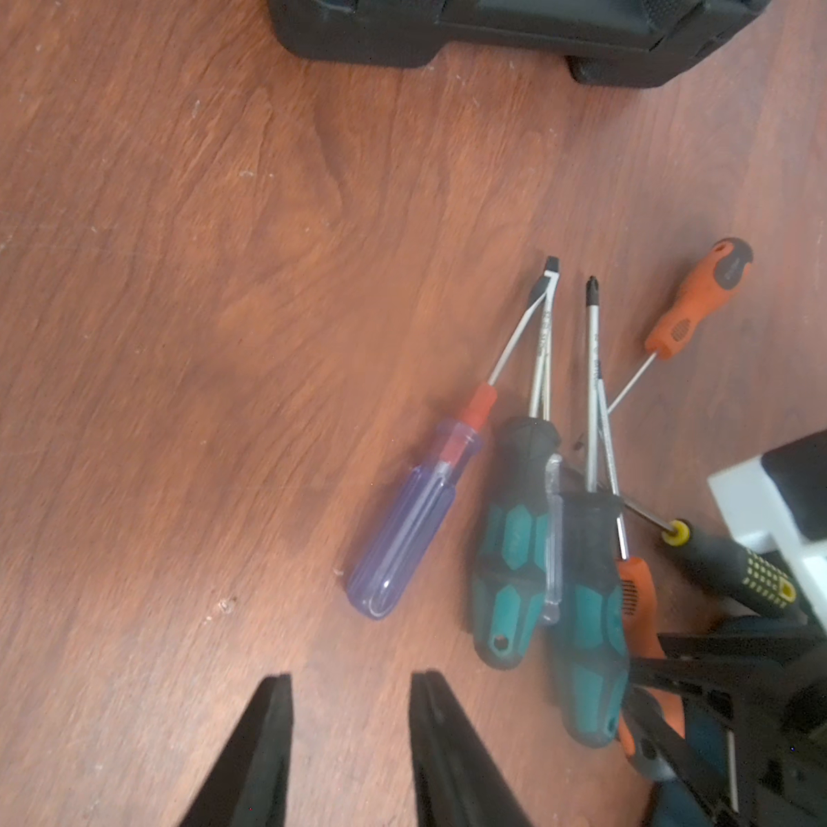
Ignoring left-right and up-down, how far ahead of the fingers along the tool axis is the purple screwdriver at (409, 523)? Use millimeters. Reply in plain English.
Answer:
Measured along the approach axis, the fingertips are short of the purple screwdriver at (409, 523) by 89 mm.
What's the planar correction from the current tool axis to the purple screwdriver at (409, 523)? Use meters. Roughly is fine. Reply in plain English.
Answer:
To center the purple screwdriver at (409, 523) on the tool axis, the gripper moves 0.02 m right and 0.03 m down.
